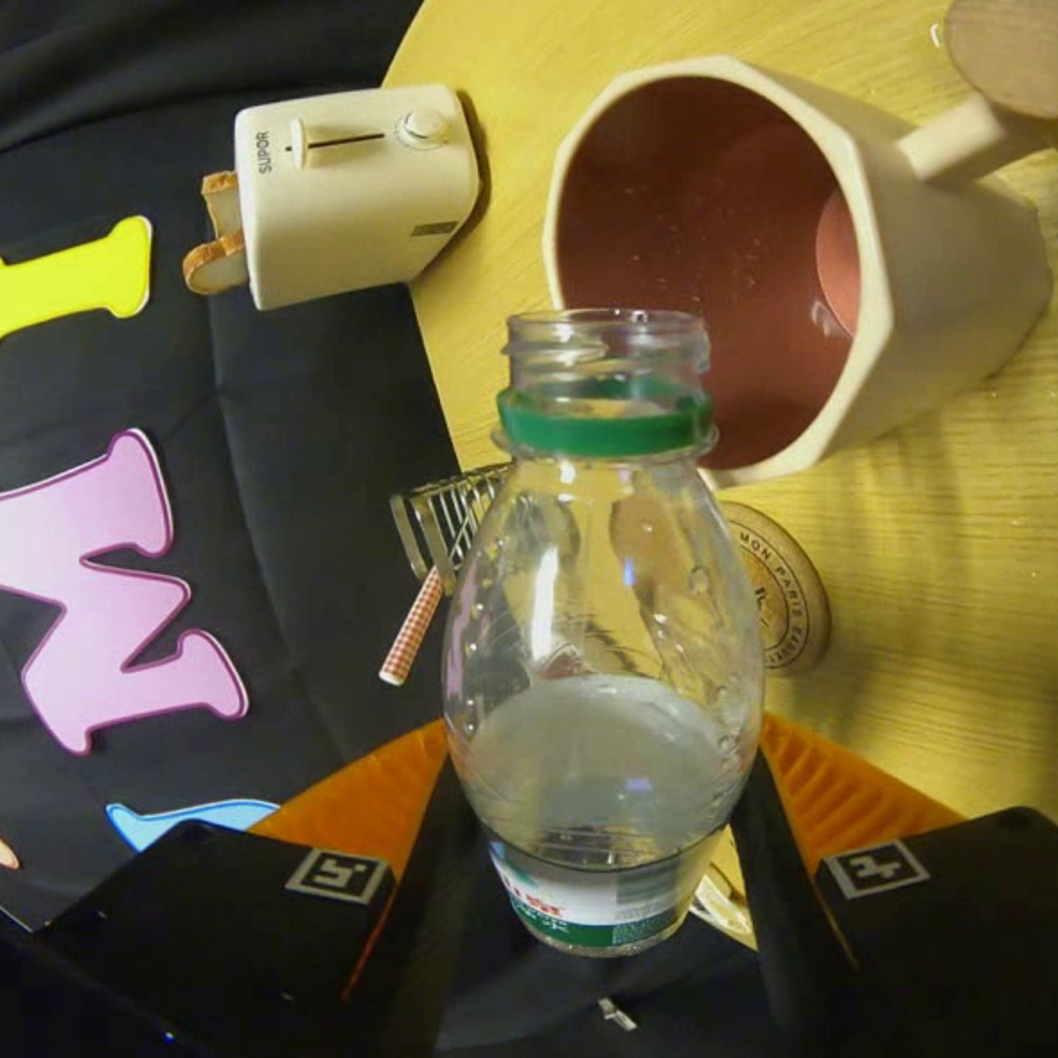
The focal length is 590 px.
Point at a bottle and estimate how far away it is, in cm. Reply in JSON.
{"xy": [600, 633], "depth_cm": 8.7}
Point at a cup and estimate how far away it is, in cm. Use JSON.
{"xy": [760, 207], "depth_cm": 14.4}
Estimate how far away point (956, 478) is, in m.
0.166
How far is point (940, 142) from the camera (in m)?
0.069
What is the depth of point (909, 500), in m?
0.184
